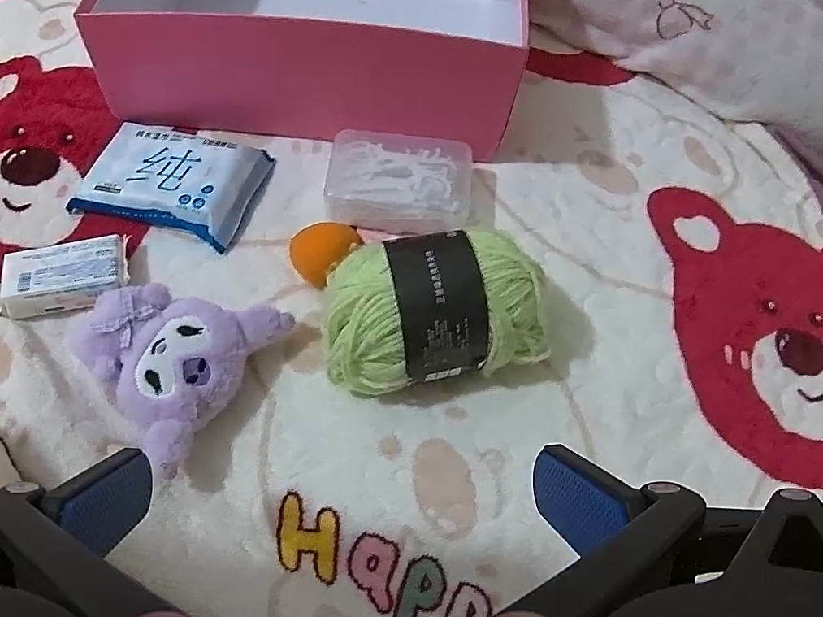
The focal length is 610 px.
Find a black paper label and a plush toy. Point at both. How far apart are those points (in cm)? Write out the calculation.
Black paper label: pixel (436, 268), depth ~ 28.5 cm
Plush toy: pixel (171, 360), depth ~ 28.1 cm
Offset across the image ~ 13.4 cm
Depth offset = 28.5 - 28.1 = 0.4 cm
Total distance = sqrt(offset across the image**2 + depth offset**2) = sqrt(13.4**2 + 0.4**2) = 13.4 cm
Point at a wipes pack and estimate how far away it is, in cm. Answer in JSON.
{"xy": [162, 176], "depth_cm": 37.0}
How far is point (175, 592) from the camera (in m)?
0.259
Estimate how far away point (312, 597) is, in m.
0.262
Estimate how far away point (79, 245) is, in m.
0.348
